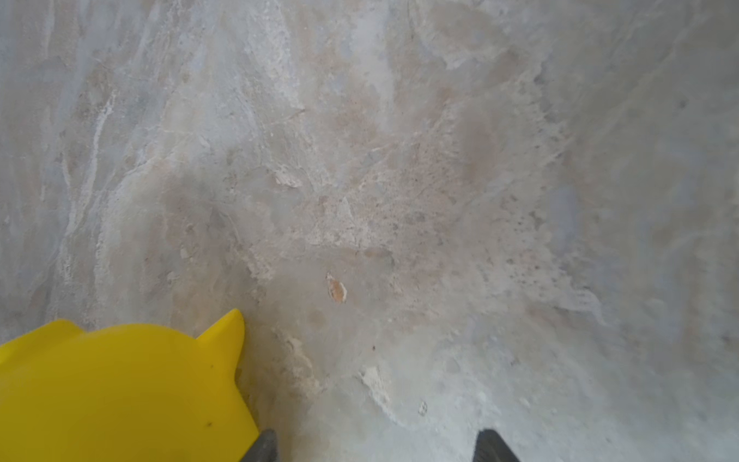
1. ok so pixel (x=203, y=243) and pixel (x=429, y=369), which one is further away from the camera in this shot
pixel (x=203, y=243)
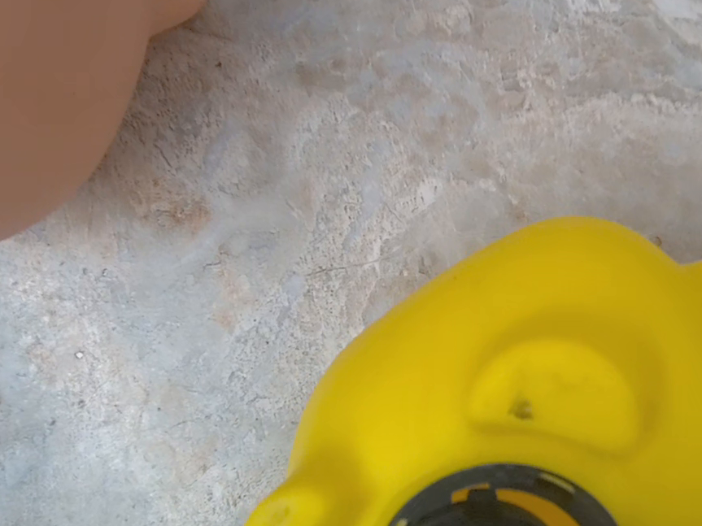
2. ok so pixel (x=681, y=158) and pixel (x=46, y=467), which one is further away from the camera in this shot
pixel (x=46, y=467)
